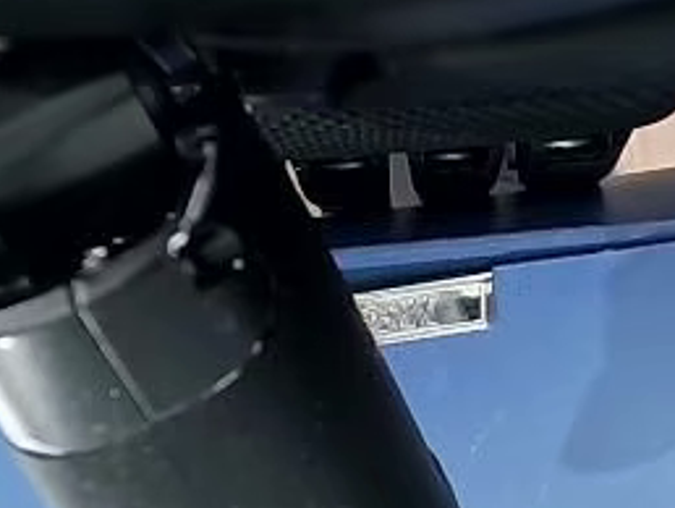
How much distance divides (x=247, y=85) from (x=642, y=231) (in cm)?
7.7

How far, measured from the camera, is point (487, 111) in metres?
0.076

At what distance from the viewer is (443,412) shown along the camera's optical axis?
119mm

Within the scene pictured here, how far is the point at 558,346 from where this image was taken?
0.388ft

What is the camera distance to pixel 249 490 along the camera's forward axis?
0.059 meters

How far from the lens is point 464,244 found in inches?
4.29

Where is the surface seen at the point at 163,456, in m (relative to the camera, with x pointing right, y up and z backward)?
(-0.013, -0.015, -0.057)

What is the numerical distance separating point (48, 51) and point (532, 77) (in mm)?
34

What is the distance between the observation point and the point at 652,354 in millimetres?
124

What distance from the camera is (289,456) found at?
2.31 inches

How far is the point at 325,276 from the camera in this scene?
0.061 metres

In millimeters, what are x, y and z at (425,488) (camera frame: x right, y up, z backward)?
(7, -20, -65)

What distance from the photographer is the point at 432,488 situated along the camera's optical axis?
66 millimetres

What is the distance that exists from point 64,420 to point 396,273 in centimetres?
6.3

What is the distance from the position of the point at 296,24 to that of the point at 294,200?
13 mm

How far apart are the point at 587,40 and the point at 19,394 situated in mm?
46

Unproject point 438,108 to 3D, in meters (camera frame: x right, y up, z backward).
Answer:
(0.009, 0.013, -0.074)
